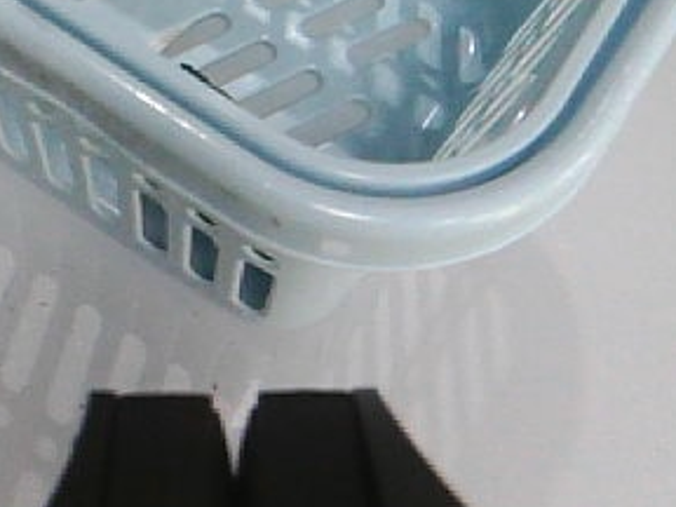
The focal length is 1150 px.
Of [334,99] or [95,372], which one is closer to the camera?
[95,372]

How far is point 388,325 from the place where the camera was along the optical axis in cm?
42.6

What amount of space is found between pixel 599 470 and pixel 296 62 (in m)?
0.18

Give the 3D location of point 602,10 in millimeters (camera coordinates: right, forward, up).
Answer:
(58, 261, 54)

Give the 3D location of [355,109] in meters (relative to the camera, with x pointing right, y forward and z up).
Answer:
(0.007, 0.444, 0.055)

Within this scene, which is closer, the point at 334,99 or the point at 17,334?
the point at 17,334

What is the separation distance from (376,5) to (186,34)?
0.08m

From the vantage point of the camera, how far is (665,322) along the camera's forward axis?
44.5cm

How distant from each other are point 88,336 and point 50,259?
0.105 feet

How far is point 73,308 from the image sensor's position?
406mm

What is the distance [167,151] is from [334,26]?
23.1cm

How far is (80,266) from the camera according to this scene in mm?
411

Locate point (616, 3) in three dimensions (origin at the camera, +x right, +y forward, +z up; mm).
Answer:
(61, 262, 56)

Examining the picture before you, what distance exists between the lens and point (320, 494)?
0.10 meters

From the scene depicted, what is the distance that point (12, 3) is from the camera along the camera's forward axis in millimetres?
238

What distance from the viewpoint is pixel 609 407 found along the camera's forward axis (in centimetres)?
43.0

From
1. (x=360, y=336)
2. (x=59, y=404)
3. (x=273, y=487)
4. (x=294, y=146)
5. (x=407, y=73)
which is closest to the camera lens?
(x=273, y=487)

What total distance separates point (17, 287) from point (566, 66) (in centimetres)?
22.8

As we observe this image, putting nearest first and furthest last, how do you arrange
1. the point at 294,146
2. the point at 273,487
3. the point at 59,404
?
the point at 273,487, the point at 294,146, the point at 59,404

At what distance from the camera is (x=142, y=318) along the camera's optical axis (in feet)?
1.34

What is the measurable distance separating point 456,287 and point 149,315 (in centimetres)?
11.4

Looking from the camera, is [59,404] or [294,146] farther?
[59,404]

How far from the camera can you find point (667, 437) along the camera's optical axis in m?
0.43
